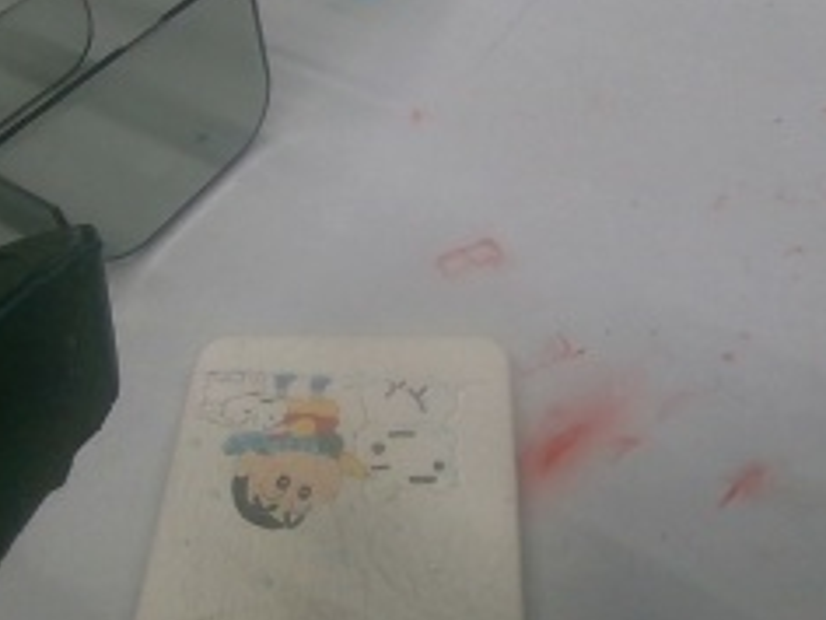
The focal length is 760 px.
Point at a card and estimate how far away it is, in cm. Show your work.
Position in the image: (337, 541)
Edge pixels: (166, 493), (516, 493)
Span in the image = 516 - 166 = 350 px
Actual span ≈ 5.7 cm
Distance from the camera = focal length × actual span / span in the image = 760 × 5.7 / 350 = 12.4 cm
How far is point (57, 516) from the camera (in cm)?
12.5
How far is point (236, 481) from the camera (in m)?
0.13
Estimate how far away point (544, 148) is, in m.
0.18
